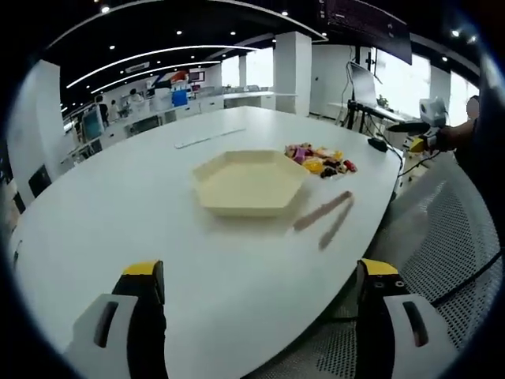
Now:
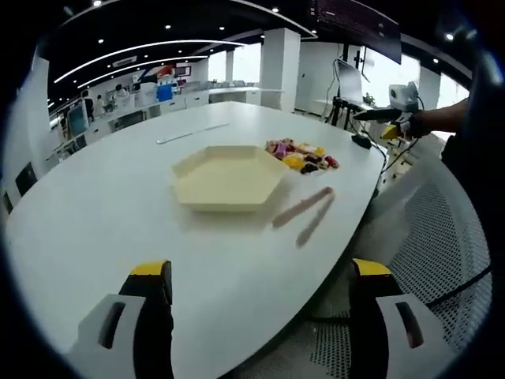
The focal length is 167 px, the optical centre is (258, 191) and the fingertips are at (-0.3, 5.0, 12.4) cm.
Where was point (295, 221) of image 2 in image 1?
[316, 225]
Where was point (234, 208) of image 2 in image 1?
[256, 211]
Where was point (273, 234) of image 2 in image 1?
[294, 238]
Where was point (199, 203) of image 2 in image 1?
[221, 207]
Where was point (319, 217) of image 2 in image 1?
[340, 221]
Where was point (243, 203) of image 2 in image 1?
[265, 206]
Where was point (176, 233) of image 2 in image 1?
[196, 236]
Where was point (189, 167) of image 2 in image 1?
[210, 171]
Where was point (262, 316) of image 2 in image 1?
[282, 319]
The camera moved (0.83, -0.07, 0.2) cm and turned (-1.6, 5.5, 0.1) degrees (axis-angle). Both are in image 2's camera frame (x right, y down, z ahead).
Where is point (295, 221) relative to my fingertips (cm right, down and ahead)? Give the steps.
In image 1: (316, 225)
Lens distortion: small
Corrected for the turn = (316, 225) rotated by (1.6, -5.5, -0.1) degrees = (298, 219)
Disparity in x = 298 − 295 = 3 px, too small to triangulate
Depth by eye ≈ 24.3 cm
Right of the camera = (x − centre x) × depth / focal length = (295 − 258) × 24.3 / 167 = 5.4 cm
Down from the camera = (y − centre y) × depth / focal length = (221 − 191) × 24.3 / 167 = 4.4 cm
From the fingertips = (right, down, depth) − fingertips = (5.4, 4.4, 24.3) − (-0.3, 5.0, 12.4) = (5.7, -0.6, 11.9) cm
Between the fingers? no
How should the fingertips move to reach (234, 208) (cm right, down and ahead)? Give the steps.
In image 1: (256, 211)
Lens distortion: small
Corrected for the turn = (256, 211) rotated by (1.6, -5.5, -0.1) degrees = (240, 206)
Disparity in x = 240 − 234 = 6 px, too small to triangulate
Depth by eye ≈ 23.4 cm
Right of the camera = (x − centre x) × depth / focal length = (234 − 258) × 23.4 / 167 = -3.4 cm
Down from the camera = (y − centre y) × depth / focal length = (208 − 191) × 23.4 / 167 = 2.4 cm
From the fingertips = (right, down, depth) − fingertips = (-3.4, 2.4, 23.4) − (-0.3, 5.0, 12.4) = (-3.1, -2.6, 11.0) cm
Between the fingers? no
